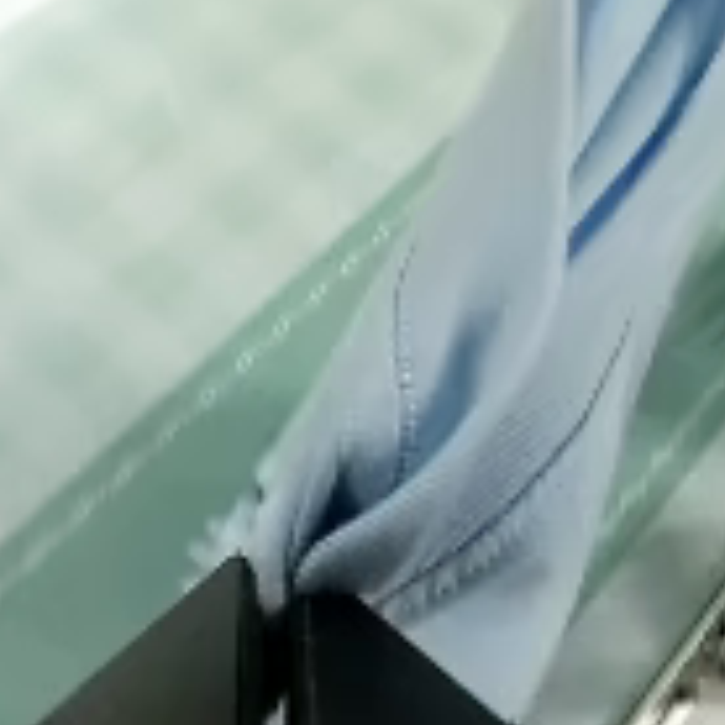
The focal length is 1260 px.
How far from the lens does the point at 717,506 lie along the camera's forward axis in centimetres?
78.4

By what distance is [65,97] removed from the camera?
0.81m

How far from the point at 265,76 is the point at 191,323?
8.07 inches

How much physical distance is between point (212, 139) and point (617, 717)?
1.429 ft

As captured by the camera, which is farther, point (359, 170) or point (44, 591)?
point (359, 170)

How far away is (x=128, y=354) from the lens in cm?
73.3

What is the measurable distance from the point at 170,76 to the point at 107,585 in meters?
0.36

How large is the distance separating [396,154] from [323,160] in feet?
0.17

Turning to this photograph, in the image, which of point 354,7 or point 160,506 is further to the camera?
point 354,7

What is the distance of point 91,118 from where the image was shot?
2.654 feet

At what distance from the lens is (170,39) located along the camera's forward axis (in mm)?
857

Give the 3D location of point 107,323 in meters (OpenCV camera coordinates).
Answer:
(-0.150, -0.023, 0.740)

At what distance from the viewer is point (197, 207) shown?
79.6 centimetres

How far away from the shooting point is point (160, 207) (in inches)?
31.07

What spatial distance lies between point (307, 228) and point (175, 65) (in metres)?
0.15

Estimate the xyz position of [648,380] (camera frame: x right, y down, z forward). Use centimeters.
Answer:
(18.2, 1.2, 81.7)

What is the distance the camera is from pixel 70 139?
2.617 ft

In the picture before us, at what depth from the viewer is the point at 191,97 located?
838 millimetres

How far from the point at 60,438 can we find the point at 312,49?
1.136ft

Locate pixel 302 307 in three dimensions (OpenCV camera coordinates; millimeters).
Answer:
(-37, -34, 778)
